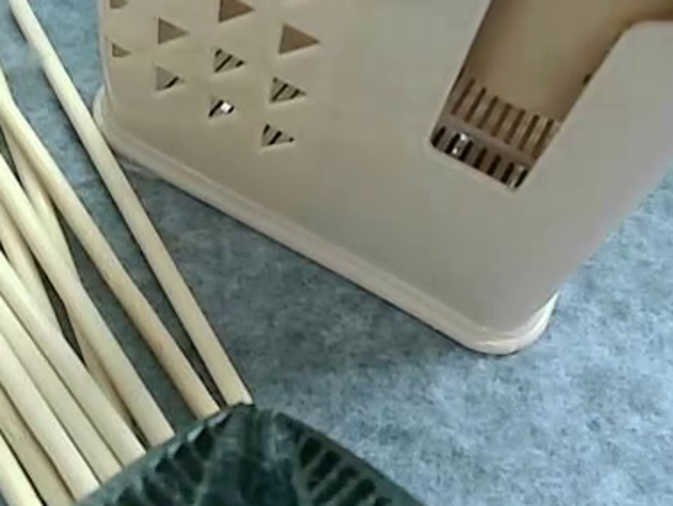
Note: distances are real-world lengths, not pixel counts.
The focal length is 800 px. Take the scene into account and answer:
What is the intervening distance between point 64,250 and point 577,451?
14.1 centimetres

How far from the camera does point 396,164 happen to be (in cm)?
18.6

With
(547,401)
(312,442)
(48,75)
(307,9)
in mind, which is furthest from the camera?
(48,75)

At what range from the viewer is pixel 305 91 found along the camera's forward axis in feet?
0.597

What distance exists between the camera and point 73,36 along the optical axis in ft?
0.823

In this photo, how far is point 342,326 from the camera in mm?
213

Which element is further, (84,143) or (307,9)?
(84,143)

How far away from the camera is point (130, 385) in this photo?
0.597 feet

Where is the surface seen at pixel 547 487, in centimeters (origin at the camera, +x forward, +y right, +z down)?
(19.9, 5.2, 5.8)

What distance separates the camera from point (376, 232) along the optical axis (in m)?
0.206

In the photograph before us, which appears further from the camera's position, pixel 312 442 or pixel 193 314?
pixel 193 314

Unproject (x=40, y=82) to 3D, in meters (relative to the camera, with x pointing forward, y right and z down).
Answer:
(0.237, -0.088, -0.050)

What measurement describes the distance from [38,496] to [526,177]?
4.92 inches

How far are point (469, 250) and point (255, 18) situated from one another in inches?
2.89

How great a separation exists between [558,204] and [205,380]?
3.63 inches

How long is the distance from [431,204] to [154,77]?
77 millimetres

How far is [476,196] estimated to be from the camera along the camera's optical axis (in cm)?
18.2

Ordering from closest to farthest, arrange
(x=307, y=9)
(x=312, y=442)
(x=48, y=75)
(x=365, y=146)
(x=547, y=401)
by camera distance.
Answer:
1. (x=312, y=442)
2. (x=307, y=9)
3. (x=365, y=146)
4. (x=547, y=401)
5. (x=48, y=75)

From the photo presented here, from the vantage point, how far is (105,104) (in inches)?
8.85

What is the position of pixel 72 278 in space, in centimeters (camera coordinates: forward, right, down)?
(19.6, -6.5, 0.6)

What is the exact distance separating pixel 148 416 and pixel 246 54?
3.33 inches

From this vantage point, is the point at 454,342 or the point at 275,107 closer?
the point at 275,107

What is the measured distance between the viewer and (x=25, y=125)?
0.712 feet
